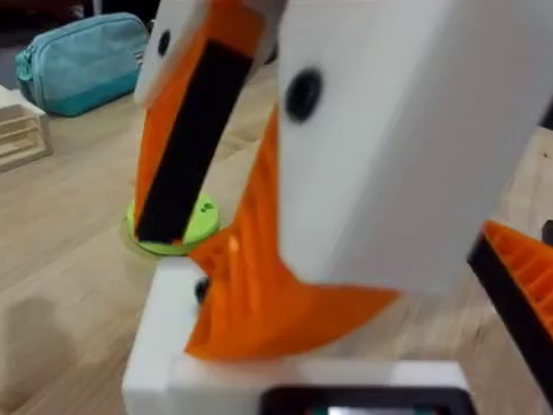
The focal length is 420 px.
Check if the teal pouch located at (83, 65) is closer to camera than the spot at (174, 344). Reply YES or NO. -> NO
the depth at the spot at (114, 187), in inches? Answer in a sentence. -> The spot at (114, 187) appears at a camera distance of 17.8 in.
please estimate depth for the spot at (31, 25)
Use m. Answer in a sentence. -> Along the camera's viewing axis, the spot at (31, 25) is 1.481 m out.
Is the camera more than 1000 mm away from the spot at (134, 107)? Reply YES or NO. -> NO
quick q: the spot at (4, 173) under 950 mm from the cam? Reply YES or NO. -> YES
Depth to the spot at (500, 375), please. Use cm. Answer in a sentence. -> From where the picture was taken, the spot at (500, 375) is about 34.4 cm away.
